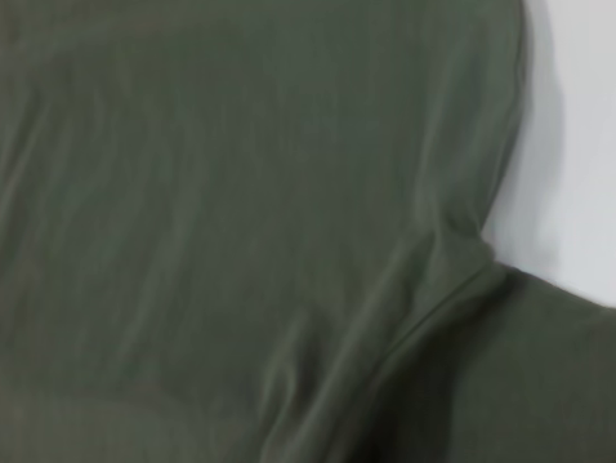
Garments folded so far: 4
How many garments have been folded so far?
4 garments
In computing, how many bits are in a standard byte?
Eight bits
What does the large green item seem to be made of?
Soft fabric
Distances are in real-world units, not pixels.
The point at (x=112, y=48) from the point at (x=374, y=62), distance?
15.6cm or so.
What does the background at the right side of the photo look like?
It is a plain white or pale grey surface.
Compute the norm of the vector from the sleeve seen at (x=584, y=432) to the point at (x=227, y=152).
Roughly 18.5cm.
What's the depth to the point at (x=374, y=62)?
32.3cm from the camera.
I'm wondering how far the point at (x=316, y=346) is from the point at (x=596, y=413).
Straight line: 9.3cm.
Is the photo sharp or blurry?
Rather blurry
